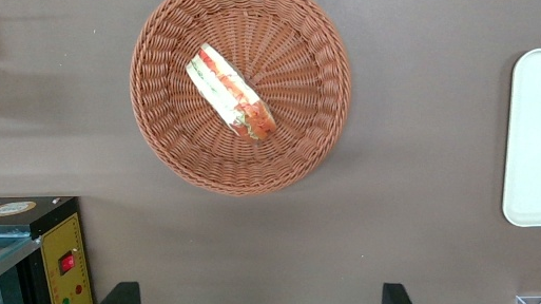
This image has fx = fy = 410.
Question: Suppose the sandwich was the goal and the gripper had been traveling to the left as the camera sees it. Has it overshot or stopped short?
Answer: Stopped short.

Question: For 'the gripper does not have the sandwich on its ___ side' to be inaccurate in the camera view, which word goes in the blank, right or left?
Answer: Left.

